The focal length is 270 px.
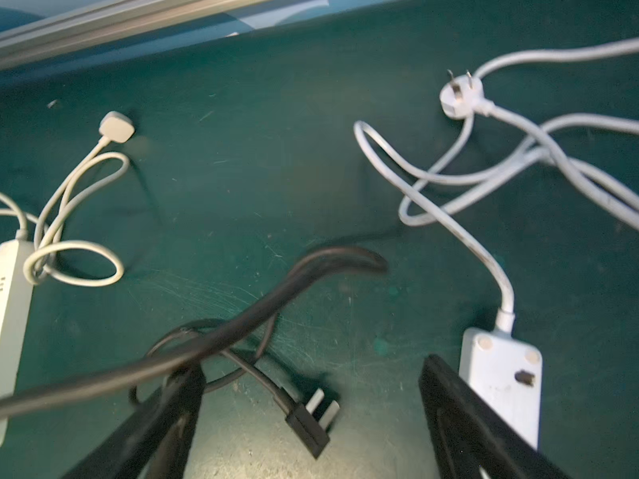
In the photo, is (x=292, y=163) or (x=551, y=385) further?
(x=292, y=163)

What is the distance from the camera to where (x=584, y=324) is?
0.219m

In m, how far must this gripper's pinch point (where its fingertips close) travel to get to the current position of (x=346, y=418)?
0.171

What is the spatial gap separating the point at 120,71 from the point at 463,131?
51.8 centimetres

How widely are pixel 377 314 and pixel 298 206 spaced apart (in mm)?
130

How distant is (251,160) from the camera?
318mm

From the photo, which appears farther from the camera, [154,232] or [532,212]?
[154,232]

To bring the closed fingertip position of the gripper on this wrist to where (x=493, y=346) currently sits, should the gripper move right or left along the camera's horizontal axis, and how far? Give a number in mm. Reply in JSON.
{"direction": "right", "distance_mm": 128}

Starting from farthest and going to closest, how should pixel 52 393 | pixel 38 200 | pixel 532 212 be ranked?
pixel 38 200 → pixel 532 212 → pixel 52 393

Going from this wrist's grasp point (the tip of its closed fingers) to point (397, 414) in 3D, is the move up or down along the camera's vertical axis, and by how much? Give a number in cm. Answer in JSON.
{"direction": "down", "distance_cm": 8.7}

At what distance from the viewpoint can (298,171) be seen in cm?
30.1

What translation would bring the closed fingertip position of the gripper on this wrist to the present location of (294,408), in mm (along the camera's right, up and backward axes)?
(-16, -81, -126)

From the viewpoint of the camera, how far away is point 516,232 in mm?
242

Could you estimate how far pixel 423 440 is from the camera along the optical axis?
22.3 cm

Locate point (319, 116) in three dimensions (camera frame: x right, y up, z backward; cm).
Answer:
(-0.1, 13.7, -31.2)

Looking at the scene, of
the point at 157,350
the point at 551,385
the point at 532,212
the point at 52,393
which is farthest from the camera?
the point at 157,350

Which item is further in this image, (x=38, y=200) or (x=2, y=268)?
(x=38, y=200)

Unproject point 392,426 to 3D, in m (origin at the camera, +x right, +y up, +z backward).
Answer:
(0.059, -0.141, -0.229)

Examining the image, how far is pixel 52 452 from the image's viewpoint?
28.3 centimetres

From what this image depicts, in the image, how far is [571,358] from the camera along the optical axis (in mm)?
216

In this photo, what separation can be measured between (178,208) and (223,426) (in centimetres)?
22.7

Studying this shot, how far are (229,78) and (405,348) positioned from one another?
37.6 centimetres

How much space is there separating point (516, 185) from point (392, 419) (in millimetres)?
218

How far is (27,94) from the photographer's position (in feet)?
1.491

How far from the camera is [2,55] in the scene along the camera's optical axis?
36.4 cm

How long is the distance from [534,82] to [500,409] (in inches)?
10.87

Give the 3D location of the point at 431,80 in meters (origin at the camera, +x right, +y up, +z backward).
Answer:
(0.122, 0.163, -0.292)
